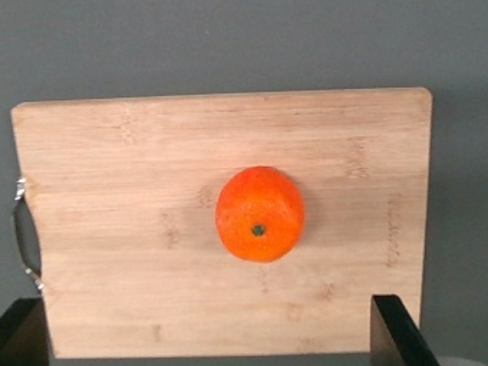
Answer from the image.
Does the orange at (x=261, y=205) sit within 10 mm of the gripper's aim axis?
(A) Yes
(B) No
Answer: B
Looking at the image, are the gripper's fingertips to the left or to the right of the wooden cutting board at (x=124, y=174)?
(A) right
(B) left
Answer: A
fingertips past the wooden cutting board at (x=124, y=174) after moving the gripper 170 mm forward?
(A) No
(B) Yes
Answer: A
